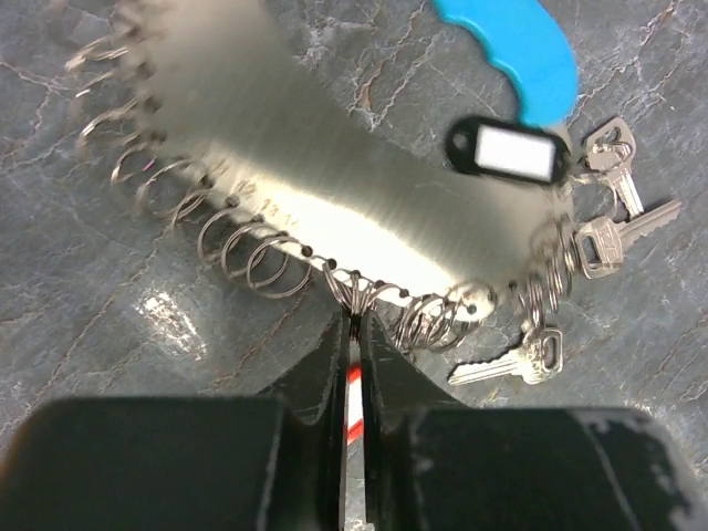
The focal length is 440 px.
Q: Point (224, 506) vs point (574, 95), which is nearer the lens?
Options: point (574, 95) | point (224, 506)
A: point (224, 506)
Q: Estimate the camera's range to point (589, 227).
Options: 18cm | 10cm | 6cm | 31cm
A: 18cm
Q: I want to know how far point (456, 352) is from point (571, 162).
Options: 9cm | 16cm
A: 9cm
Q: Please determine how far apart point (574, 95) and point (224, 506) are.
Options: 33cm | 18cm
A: 18cm
